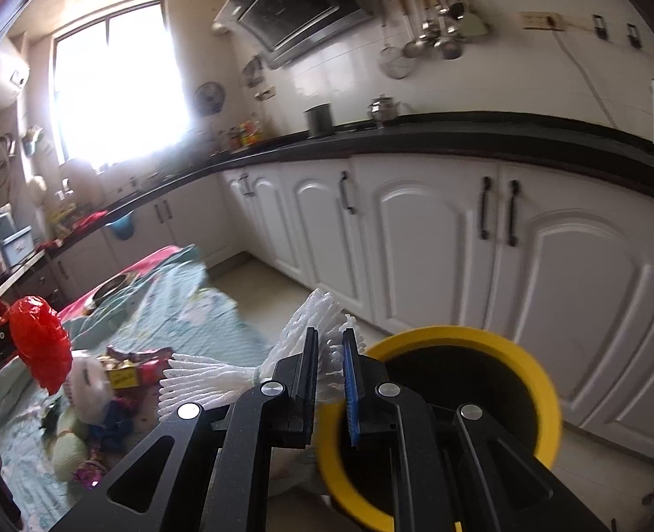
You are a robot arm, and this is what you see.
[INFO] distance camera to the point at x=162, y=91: 156.4 cm
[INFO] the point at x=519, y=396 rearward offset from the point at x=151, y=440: 19.6 cm
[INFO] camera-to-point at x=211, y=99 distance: 181.1 cm
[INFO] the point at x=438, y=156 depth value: 47.9 cm
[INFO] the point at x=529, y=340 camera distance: 46.7 cm
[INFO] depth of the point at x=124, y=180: 160.5 cm
